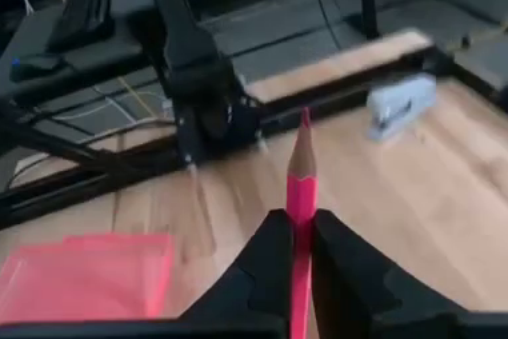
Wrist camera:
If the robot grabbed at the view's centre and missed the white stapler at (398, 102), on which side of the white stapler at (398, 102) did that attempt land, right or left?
Left.

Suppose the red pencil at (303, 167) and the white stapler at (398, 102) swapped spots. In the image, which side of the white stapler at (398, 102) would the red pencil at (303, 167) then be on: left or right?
Right.

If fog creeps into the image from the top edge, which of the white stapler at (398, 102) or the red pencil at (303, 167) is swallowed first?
The white stapler.

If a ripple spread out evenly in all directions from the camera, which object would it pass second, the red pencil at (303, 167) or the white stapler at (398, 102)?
The white stapler.

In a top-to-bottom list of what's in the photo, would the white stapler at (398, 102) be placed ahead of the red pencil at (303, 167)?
Yes.

